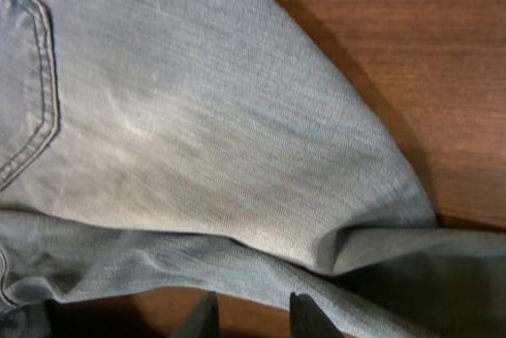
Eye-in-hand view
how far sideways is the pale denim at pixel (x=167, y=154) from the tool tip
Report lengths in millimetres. Left 51 mm
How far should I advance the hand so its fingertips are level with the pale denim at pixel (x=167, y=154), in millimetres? About 98 mm
